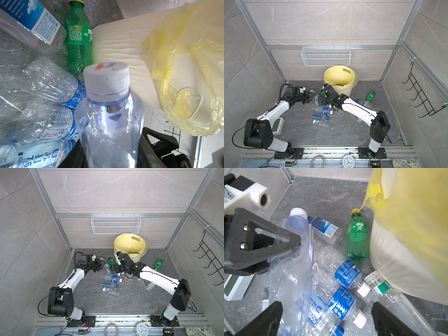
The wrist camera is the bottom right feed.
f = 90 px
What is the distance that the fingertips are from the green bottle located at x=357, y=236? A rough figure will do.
215 millimetres
